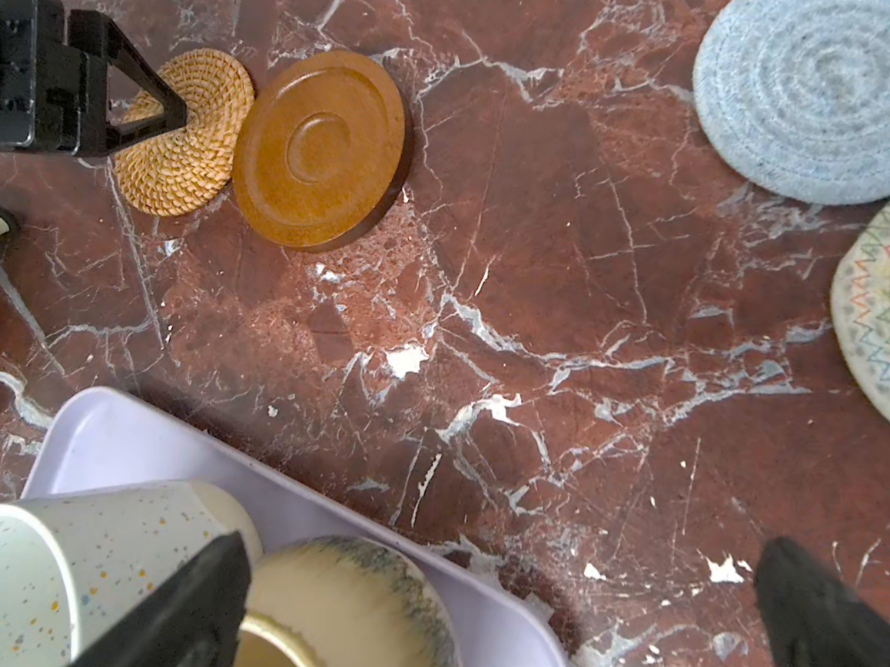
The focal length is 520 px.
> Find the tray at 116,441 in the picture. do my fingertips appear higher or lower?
In the picture, the fingertips appear lower than the tray at 116,441.
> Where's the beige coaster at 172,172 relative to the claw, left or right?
Left, I think.
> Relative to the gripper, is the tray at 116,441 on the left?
yep
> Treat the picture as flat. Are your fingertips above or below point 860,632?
The fingertips appear above point 860,632 in the picture.
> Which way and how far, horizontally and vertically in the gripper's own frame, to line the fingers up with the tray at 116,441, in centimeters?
Aligning the claw with the tray at 116,441 in the gripper's frame takes 20.7 cm left and 12.5 cm down.
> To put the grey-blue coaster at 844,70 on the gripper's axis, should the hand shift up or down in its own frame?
To aim directly at the grey-blue coaster at 844,70, the end effector must shift, in its own frame, up.
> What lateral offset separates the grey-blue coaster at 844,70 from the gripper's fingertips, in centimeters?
Roughly 15.2 cm right for the grey-blue coaster at 844,70.
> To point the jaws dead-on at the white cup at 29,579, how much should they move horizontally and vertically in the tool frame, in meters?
Aligning the claw with the white cup at 29,579 in the gripper's frame takes 0.190 m left and 0.118 m down.
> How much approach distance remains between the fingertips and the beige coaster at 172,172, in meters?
0.247 m along the approach axis.
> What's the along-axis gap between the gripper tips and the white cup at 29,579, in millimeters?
Around 77 mm forward.
